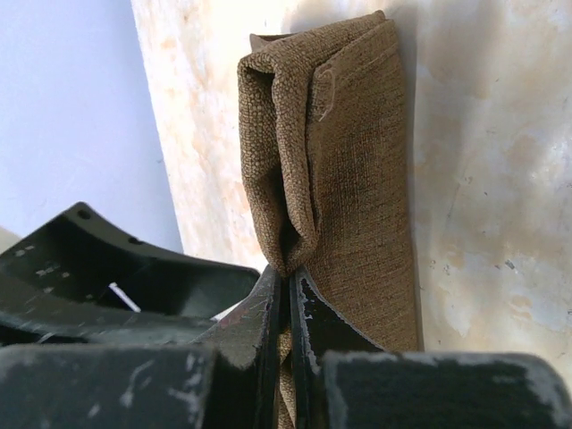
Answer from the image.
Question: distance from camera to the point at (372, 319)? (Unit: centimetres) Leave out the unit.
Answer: 16

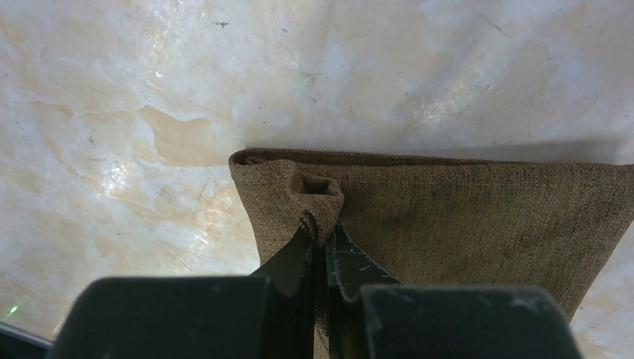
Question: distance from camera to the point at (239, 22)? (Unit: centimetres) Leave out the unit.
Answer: 12

